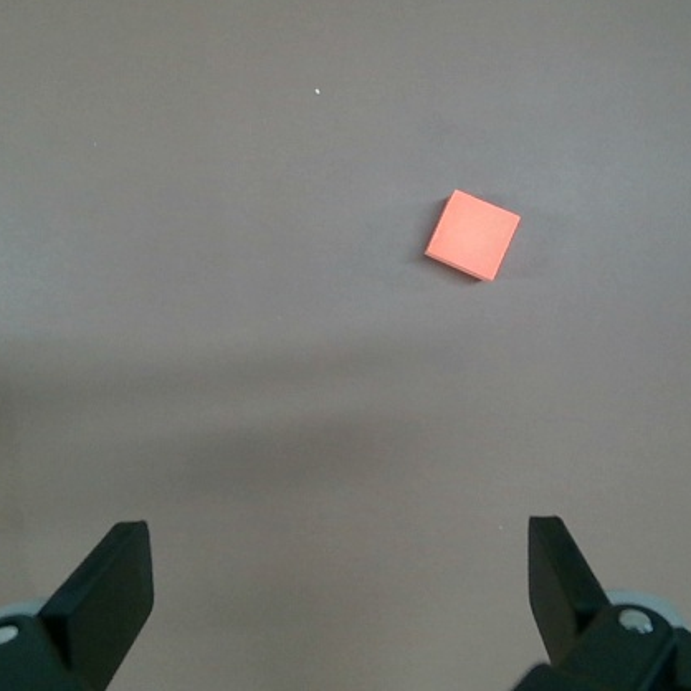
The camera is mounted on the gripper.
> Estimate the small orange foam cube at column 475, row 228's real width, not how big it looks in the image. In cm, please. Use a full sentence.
To grasp the small orange foam cube at column 475, row 228, the gripper must open about 6.2 cm.
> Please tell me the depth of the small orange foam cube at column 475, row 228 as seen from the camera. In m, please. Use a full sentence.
In this image, the depth of the small orange foam cube at column 475, row 228 is roughly 0.548 m.
